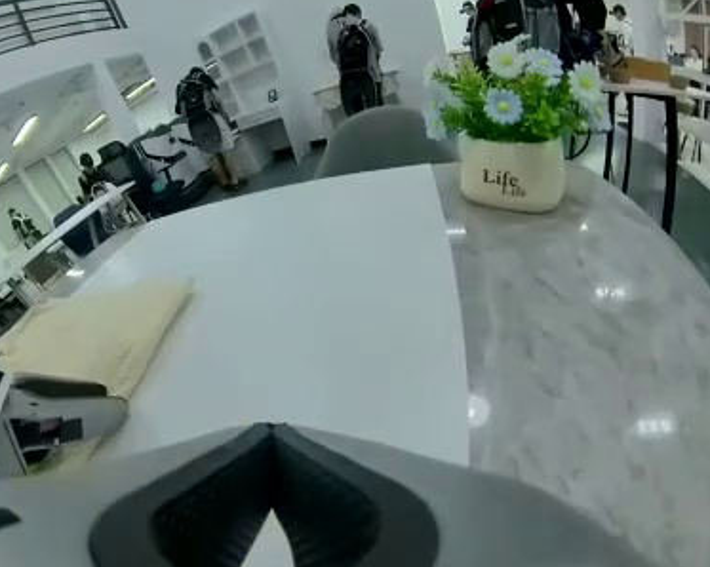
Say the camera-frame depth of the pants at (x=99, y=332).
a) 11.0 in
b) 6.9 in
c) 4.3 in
a) 11.0 in
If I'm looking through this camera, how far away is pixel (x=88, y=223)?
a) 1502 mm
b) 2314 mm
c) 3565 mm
a) 1502 mm
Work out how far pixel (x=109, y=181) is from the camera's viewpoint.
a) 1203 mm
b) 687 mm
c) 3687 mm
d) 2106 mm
d) 2106 mm
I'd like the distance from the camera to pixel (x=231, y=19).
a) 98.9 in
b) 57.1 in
a) 98.9 in
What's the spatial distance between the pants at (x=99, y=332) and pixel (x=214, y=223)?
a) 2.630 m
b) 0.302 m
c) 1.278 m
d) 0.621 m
b) 0.302 m
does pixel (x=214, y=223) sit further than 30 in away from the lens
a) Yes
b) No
b) No
